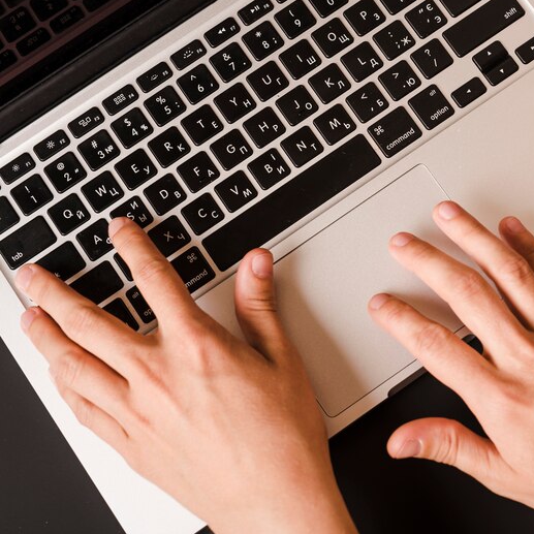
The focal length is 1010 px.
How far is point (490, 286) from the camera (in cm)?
46.2
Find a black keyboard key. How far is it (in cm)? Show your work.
Location: (291, 201)
Opposite edges: (211, 257), (374, 150)
Span in pixels = sqrt((374 - 211)**2 + (257 - 150)**2) = 195 px
Physical span ~ 9.1 cm
Distance from the camera = focal length * physical span / span in pixels = 1010 * 9.1 / 195 = 47.1 cm
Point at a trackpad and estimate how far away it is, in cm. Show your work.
Location: (350, 285)
Opposite edges: (317, 397), (418, 165)
Span in pixels = sqrt((418 - 317)**2 + (397 - 165)**2) = 253 px
Physical span ~ 11.7 cm
Distance from the camera = focal length * physical span / span in pixels = 1010 * 11.7 / 253 = 46.7 cm
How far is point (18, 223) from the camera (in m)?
0.469
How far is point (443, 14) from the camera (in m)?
0.483
